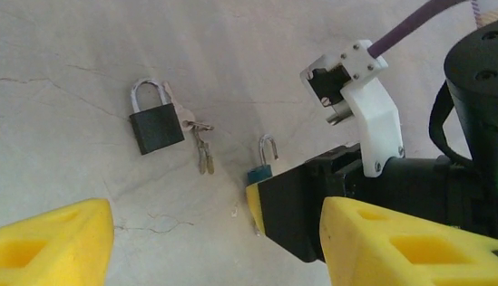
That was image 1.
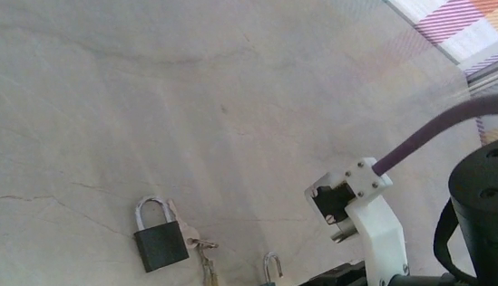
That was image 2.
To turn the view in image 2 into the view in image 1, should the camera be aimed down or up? down
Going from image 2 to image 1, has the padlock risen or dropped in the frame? risen
